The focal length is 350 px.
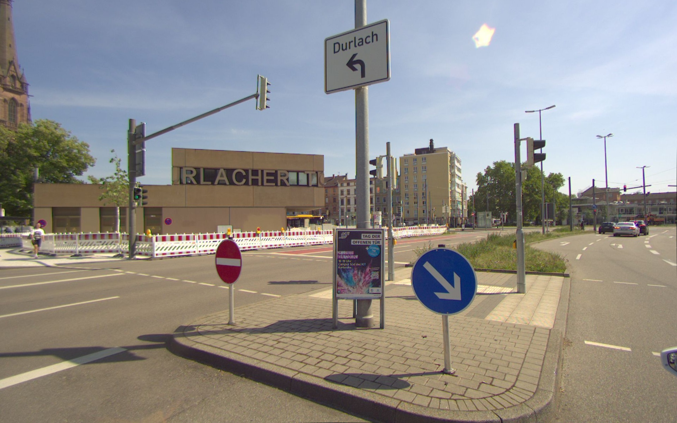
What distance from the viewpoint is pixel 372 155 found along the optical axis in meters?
9.13

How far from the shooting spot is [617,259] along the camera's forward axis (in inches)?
518

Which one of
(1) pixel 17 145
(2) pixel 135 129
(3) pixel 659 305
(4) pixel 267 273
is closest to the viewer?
(3) pixel 659 305

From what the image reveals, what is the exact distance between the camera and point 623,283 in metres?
8.11

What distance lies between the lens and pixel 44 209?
25.5 m

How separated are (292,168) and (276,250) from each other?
16.2 metres

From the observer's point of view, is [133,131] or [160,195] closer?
[133,131]

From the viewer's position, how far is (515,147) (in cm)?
748

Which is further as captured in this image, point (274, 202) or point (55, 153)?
point (55, 153)

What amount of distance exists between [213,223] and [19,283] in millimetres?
21628

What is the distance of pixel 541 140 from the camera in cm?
721

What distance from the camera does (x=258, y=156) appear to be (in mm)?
30437

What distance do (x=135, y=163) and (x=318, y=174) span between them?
1745 cm

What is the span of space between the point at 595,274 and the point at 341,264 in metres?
8.52

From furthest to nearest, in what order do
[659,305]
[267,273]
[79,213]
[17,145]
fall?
[17,145] → [79,213] → [267,273] → [659,305]

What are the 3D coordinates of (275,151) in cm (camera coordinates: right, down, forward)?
(-581, -534, 3098)

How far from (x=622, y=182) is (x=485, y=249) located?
4529cm

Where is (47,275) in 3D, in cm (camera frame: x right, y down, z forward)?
(-756, 152, 894)

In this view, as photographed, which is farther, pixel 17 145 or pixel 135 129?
pixel 17 145

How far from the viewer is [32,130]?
200 ft

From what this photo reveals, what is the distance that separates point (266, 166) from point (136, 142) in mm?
14691

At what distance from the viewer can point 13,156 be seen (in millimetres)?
60285

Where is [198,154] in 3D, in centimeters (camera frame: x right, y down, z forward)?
(-1187, -473, 2890)
